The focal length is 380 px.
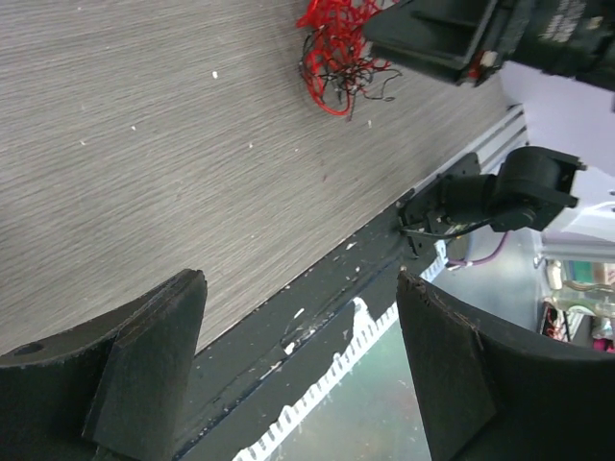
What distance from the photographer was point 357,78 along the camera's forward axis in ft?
1.259

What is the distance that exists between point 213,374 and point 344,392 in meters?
0.161

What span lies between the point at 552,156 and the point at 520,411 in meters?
0.423

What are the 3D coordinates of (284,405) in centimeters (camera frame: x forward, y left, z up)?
(35.1, 2.2, -16.2)

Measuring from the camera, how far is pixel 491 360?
7.4 centimetres

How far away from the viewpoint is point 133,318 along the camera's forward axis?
0.305 feet

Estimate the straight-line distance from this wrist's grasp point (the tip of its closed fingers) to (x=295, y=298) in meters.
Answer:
0.214

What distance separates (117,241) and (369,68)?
11.29 inches

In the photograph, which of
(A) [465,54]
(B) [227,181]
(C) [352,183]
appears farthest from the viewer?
(C) [352,183]

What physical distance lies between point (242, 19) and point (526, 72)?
0.559 meters

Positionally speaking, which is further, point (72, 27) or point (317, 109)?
point (317, 109)

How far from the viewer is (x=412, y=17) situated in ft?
0.844

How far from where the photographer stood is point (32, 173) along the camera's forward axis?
0.225m

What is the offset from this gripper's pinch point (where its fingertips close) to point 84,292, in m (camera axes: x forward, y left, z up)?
(0.096, 0.144, -0.021)

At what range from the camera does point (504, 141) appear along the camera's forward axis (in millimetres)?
638

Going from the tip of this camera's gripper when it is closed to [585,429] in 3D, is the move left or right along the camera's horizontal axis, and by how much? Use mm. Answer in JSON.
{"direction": "right", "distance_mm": 44}

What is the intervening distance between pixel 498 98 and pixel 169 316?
67.5 cm

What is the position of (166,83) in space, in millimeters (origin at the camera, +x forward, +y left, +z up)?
(274, 104, 110)

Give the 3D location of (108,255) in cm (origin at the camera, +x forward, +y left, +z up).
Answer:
(25.3, 13.5, -1.6)

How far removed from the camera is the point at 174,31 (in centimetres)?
27.7

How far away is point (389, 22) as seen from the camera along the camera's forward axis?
262 millimetres

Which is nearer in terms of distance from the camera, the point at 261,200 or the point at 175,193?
the point at 175,193

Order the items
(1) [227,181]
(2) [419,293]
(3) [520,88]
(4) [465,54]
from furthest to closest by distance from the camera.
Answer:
1. (3) [520,88]
2. (1) [227,181]
3. (4) [465,54]
4. (2) [419,293]

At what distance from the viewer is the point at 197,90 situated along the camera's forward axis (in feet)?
0.950

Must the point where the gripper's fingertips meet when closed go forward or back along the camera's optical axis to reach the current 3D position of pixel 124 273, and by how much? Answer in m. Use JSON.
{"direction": "forward", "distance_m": 0.111}

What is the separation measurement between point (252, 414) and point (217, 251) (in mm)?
148

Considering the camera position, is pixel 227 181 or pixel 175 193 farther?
pixel 227 181
